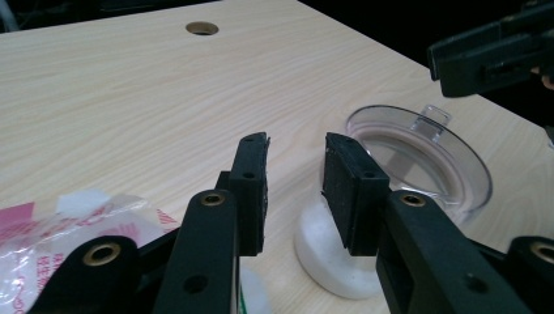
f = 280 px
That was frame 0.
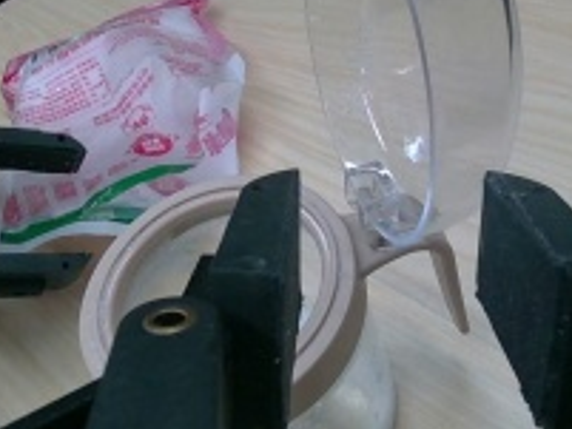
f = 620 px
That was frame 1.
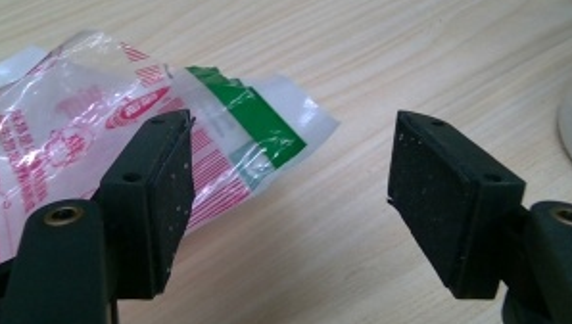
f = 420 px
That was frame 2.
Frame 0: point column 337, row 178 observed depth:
9.5 centimeters
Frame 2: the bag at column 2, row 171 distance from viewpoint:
14.4 centimeters
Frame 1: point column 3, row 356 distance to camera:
29.9 centimeters
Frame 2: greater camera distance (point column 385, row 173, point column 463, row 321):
Point column 385, row 173
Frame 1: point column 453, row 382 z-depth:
23.4 centimeters
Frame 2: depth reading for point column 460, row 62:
21.5 centimeters
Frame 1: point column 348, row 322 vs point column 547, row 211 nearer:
Point column 547, row 211
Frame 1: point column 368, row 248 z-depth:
17.4 centimeters
